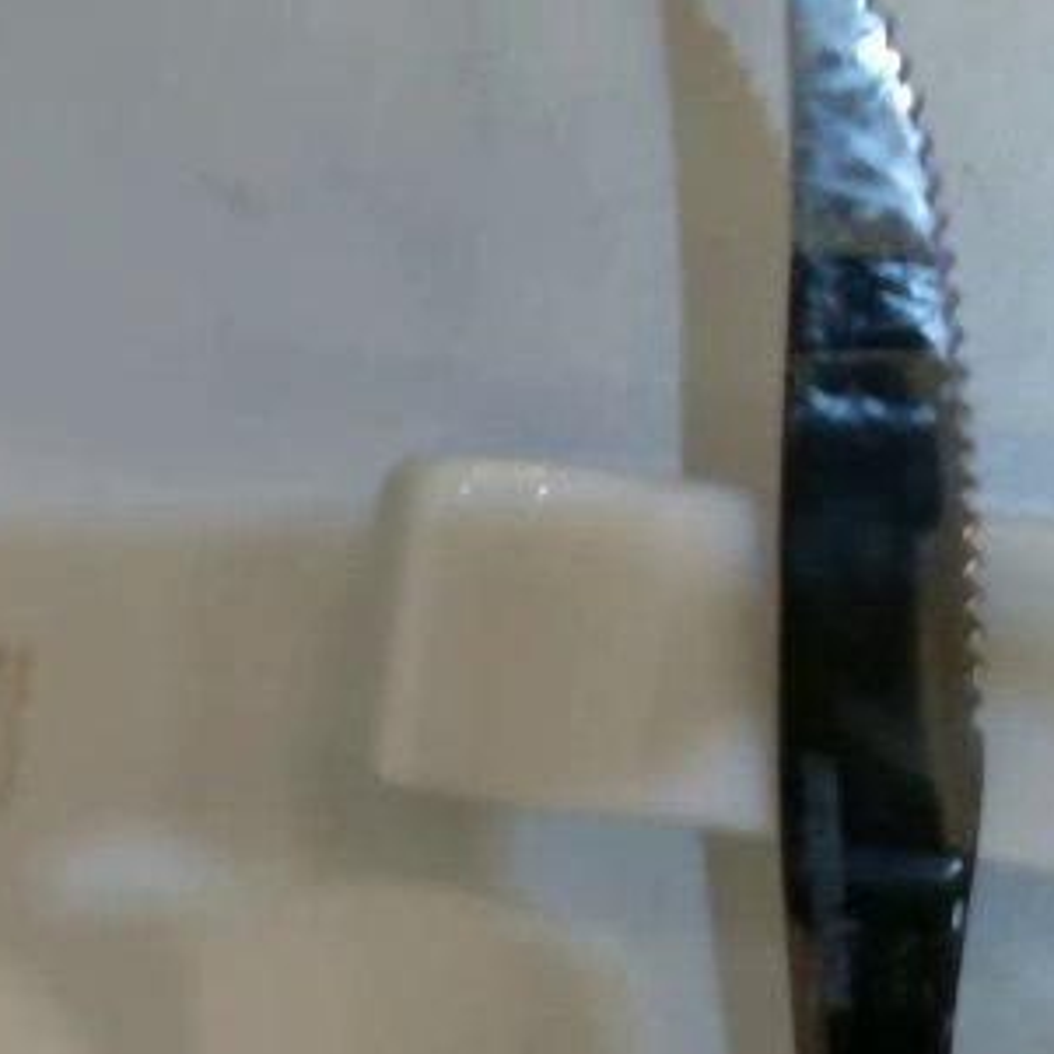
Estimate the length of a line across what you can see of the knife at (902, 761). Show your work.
Real span ≈ 1.8 cm
Edges: (779, 761), (982, 761)
Span in the image = 982 - 779 = 203 px
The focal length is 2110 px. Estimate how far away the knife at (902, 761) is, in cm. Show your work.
Depth = focal length * real span / span in the image = 2110 * 1.8 / 203 = 18.7 cm
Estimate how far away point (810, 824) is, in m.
0.194
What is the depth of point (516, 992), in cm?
21.8
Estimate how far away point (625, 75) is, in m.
0.206
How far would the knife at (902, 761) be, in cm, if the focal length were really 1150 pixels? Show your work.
Depth = focal length * real span / span in the image = 1150 * 1.8 / 203 = 10.2 cm
